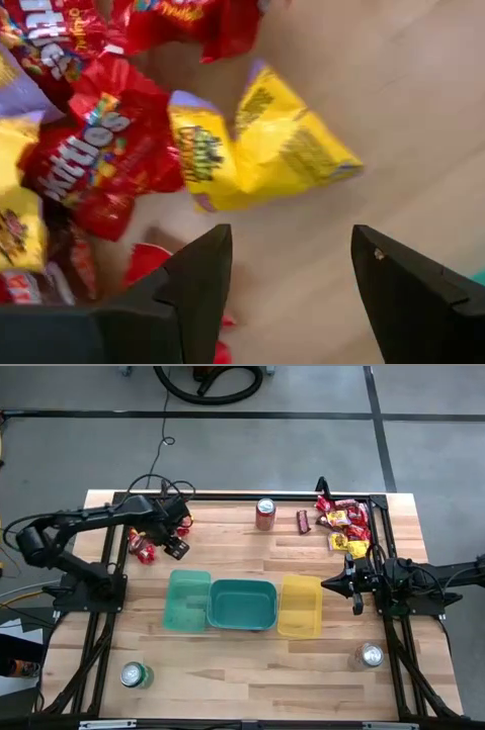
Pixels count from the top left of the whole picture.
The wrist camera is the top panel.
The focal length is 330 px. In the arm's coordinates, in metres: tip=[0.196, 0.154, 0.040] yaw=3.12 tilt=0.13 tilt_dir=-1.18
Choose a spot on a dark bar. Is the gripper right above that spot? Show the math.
Dark bar: pixel (68, 265)
Spot straight below the gripper: (292, 199)
Error right in the picture ~ -0.105 m
Error up in the picture ~ -0.028 m
Picture right, in the arm's axes = (cos(yaw), sin(yaw)) = (cos(3.12), sin(3.12)) = (-1.000, 0.022)
Picture up, in the arm's axes = (-sin(yaw), cos(yaw)) = (-0.022, -1.000)
Move = error right * picture right + error up * picture up = -0.105 * (-1.000, 0.022) + (-0.028) * (-0.022, -1.000) = (0.106, 0.026) m
Goal = tip + move = (0.196, 0.154) + (0.106, 0.026) = (0.302, 0.180) m
Distance to move = sqrt(0.106**2 + 0.026**2) = 0.109 m
Lined up (within 0.02 m)? 0.109 >= 0.02, so no
